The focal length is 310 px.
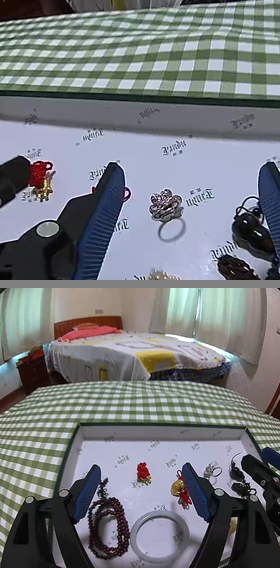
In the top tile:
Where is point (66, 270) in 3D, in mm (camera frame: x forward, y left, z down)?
(72, 20, 34)

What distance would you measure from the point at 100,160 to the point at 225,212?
10.4 centimetres

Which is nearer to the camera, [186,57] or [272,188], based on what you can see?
[272,188]

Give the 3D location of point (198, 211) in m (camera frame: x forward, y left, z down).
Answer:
(0.193, -0.037, 0.047)

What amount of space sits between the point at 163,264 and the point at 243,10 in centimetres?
36.5

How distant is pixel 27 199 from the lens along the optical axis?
0.748 ft

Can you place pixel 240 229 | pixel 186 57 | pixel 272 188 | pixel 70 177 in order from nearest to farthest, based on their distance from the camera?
pixel 272 188, pixel 240 229, pixel 70 177, pixel 186 57

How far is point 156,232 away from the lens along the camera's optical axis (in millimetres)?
189

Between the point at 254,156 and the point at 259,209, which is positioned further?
the point at 254,156

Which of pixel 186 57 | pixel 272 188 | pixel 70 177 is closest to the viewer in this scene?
pixel 272 188

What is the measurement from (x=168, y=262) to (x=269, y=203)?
93 mm

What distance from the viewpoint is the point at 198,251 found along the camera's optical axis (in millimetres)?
174

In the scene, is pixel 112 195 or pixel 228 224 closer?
pixel 112 195

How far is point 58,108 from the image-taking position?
0.877ft

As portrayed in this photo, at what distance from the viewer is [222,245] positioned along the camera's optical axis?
17.3 cm

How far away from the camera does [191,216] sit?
0.191 m

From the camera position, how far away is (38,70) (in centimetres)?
36.1

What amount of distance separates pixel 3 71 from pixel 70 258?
36.9 cm

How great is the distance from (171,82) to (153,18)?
176 mm

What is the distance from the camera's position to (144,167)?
22.6cm

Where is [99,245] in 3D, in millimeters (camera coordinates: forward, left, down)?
(91, 13, 33)

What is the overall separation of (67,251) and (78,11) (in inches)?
51.02

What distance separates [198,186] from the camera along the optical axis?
0.205m
